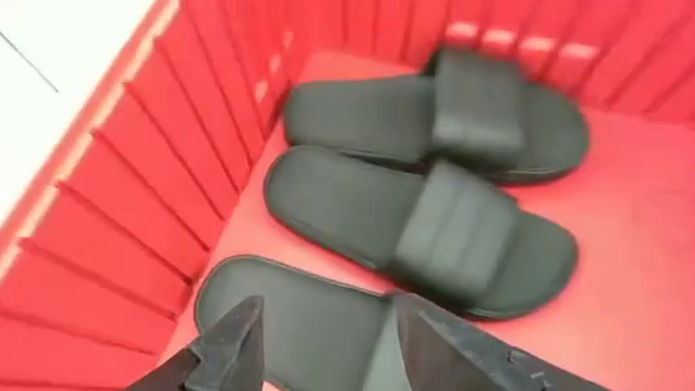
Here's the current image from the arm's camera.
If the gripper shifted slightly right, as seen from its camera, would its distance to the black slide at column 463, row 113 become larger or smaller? Smaller
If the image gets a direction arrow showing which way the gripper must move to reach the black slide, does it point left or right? Right
